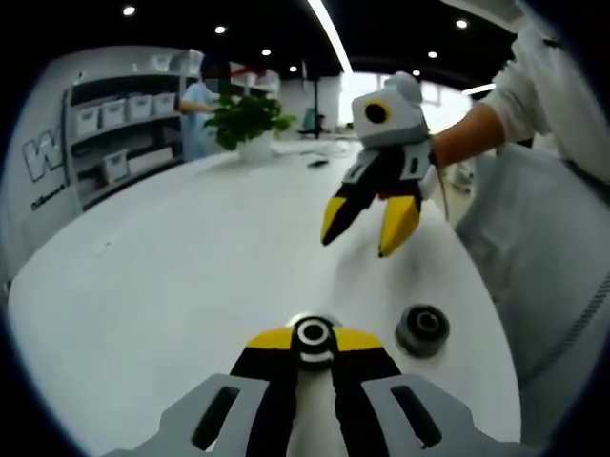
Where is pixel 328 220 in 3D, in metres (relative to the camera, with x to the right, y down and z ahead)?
(0.016, -0.012, 0.186)

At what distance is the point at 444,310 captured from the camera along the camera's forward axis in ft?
0.488

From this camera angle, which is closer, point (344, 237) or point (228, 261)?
point (228, 261)

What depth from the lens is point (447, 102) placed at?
11.378ft

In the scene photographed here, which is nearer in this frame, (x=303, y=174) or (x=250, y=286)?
(x=250, y=286)

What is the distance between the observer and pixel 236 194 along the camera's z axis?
0.419 meters

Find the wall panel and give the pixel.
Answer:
(43,154)

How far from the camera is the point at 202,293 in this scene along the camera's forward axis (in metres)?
0.172

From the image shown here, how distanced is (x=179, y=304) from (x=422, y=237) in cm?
31.1

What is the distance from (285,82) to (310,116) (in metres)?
3.747

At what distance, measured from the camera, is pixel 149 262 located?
20.8 cm

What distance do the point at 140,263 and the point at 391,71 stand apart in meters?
5.797

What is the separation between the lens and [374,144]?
208 mm

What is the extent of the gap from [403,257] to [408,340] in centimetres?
12.4

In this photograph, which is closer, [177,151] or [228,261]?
[228,261]

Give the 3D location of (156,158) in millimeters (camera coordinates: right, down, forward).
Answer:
(-1840, -899, 1789)

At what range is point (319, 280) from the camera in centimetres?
19.4

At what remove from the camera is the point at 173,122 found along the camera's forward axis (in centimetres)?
209.6
